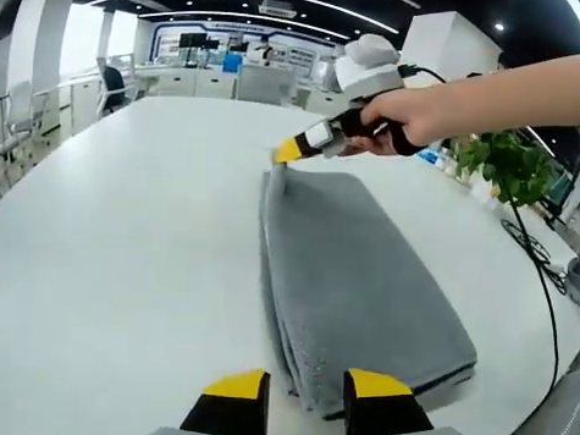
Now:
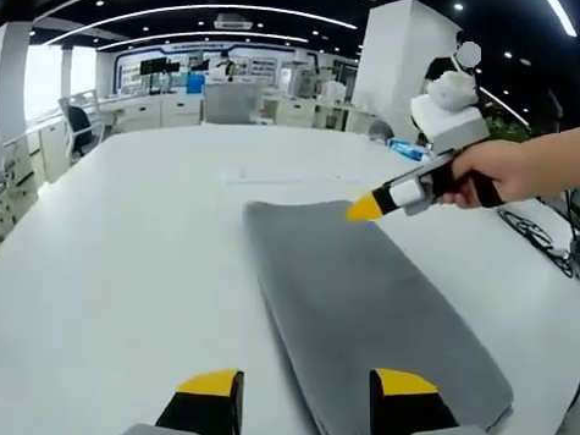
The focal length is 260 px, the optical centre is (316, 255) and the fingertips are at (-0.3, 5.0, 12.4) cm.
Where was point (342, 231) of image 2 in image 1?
[350, 210]
